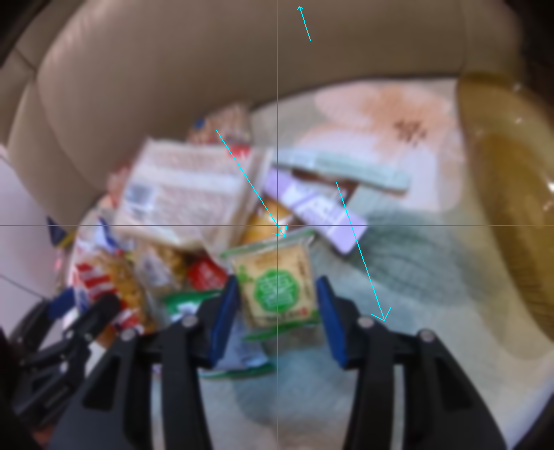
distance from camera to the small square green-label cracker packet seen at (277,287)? 11.0 cm
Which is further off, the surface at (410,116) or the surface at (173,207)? the surface at (410,116)
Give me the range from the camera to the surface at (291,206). 13.8 cm
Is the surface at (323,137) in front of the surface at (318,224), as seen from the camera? no
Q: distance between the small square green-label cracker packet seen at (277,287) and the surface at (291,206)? 5.4 cm
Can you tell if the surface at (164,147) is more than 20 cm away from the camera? no
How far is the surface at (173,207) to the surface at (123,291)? 7.5 cm
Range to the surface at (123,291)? 12.1 cm
